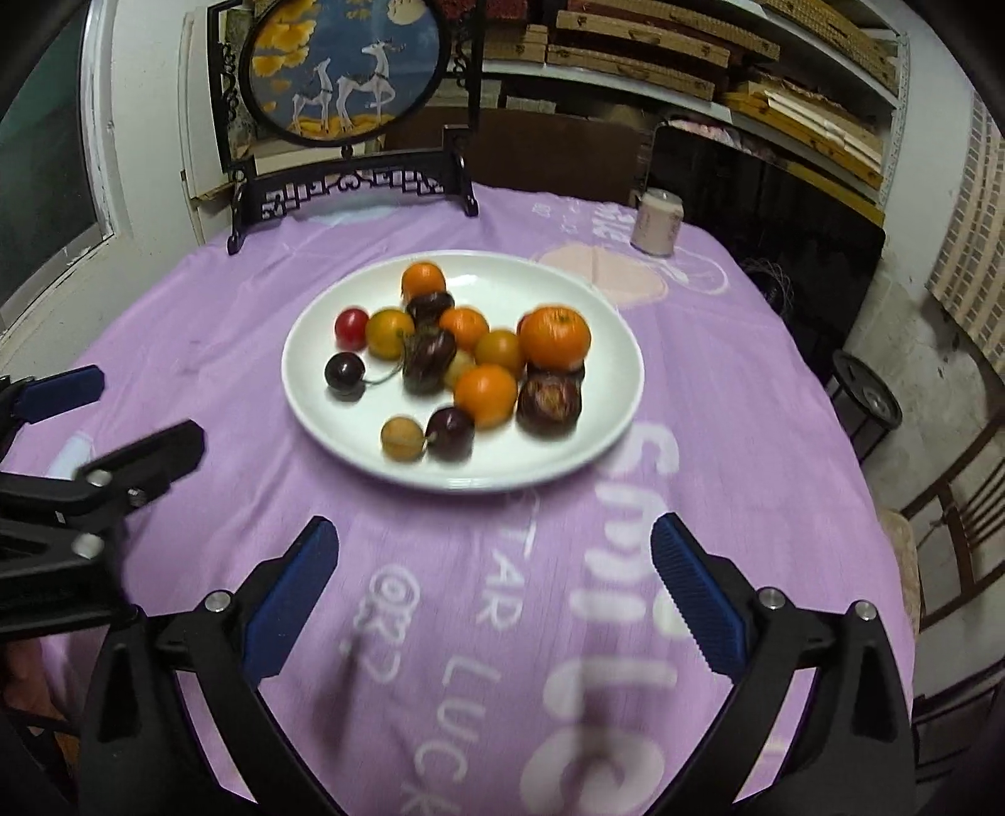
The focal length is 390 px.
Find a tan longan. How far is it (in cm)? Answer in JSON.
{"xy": [402, 438], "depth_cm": 20.2}
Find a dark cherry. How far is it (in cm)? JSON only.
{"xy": [450, 432], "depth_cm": 20.7}
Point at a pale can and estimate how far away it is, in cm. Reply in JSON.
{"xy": [655, 221], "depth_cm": 45.2}
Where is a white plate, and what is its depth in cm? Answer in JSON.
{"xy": [315, 327], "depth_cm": 27.0}
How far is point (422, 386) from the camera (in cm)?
24.5
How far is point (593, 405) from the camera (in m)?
0.253
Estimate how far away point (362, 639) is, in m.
0.153
